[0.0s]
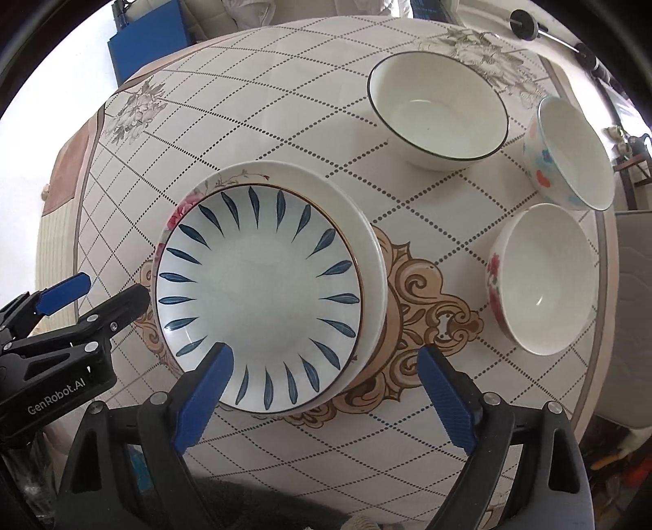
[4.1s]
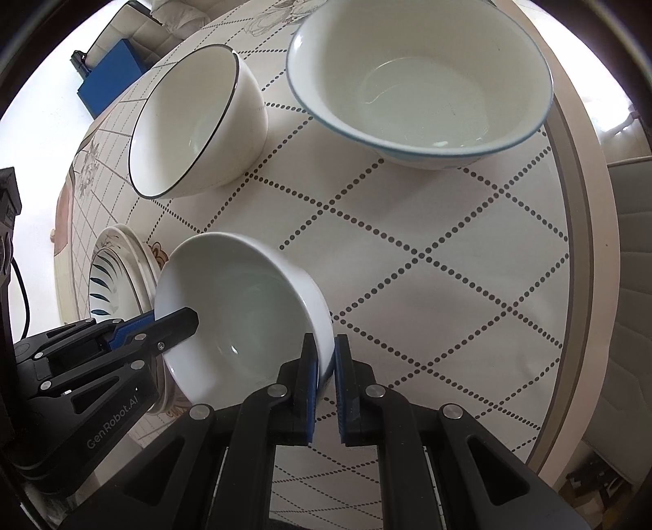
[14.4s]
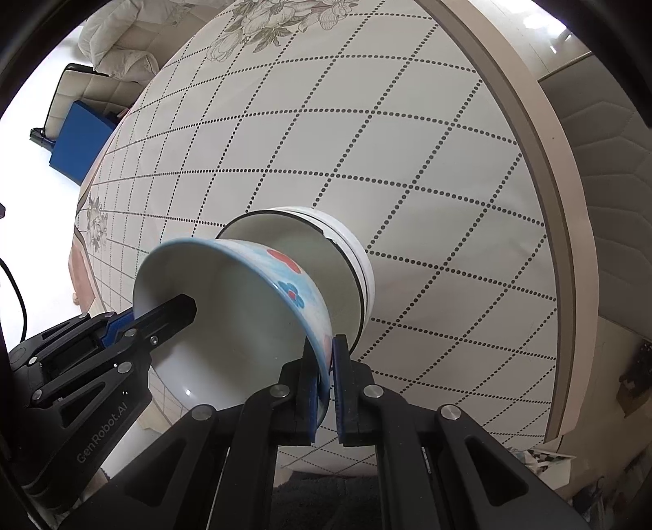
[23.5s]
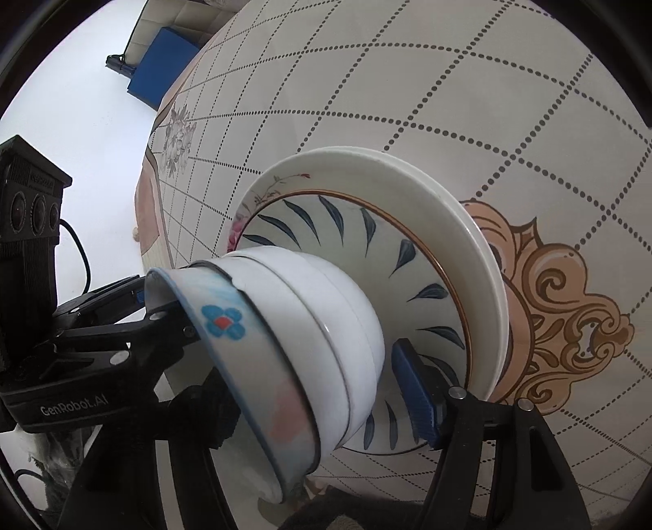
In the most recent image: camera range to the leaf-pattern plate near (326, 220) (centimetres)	13.7
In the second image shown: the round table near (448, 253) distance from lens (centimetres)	12.6
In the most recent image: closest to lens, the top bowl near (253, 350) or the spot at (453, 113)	top bowl near (253, 350)
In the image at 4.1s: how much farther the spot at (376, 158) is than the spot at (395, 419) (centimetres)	7.2
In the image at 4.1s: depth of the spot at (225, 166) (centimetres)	13.2
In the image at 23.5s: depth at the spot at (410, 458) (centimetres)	17.9
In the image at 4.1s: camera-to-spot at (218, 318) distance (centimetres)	15.4
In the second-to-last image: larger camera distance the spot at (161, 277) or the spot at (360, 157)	spot at (360, 157)
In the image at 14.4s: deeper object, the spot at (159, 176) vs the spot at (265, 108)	spot at (159, 176)
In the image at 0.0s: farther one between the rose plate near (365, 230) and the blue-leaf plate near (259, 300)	blue-leaf plate
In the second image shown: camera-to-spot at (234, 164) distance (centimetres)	13.9
